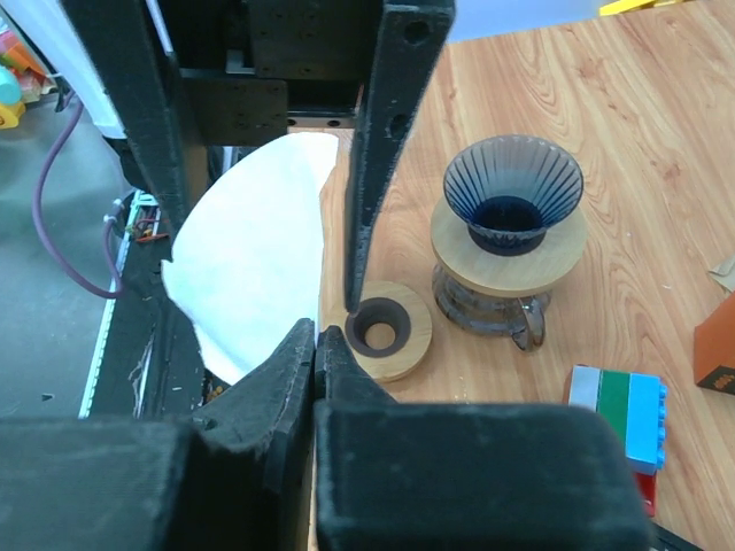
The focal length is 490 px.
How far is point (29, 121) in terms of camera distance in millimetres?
746

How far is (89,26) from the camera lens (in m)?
0.130

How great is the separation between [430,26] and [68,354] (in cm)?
52.6

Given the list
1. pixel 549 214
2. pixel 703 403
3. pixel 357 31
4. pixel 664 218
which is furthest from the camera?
pixel 664 218

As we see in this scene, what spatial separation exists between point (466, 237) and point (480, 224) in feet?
0.058

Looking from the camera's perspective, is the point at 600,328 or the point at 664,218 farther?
the point at 664,218

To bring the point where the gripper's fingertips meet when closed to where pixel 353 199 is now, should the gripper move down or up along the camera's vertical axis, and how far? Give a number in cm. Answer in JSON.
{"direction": "up", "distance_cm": 4.5}

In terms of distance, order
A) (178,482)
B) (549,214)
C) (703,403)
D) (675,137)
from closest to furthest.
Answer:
(178,482) < (549,214) < (703,403) < (675,137)

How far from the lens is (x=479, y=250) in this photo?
393 mm

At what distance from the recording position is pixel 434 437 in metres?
0.034

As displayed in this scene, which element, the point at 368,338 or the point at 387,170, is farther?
the point at 368,338

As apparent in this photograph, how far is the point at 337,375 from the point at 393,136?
101 millimetres

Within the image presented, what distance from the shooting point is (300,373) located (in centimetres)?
10.0

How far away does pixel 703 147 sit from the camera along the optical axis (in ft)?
1.814

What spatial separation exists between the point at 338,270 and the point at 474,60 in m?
0.371

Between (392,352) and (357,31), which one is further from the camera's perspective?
(392,352)

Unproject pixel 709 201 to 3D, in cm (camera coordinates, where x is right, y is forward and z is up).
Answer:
(34.5, 51.6, 7.5)

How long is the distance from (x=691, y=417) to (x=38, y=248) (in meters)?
0.720

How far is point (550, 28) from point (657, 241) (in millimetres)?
370

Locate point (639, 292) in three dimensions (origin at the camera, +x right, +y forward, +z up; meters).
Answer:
(0.253, 0.474, -0.015)

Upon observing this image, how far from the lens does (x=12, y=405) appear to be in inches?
19.15

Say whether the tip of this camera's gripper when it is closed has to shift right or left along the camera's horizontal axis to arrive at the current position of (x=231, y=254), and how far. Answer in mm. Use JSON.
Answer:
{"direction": "left", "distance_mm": 33}

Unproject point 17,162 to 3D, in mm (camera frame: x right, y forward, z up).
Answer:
(-518, 694, 168)

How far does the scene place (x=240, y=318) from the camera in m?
0.178

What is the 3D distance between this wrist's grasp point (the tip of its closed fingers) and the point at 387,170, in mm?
65

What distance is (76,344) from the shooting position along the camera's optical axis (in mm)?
515

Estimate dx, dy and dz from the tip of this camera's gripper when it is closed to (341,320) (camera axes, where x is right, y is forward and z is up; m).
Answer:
(-0.010, 0.324, -0.026)
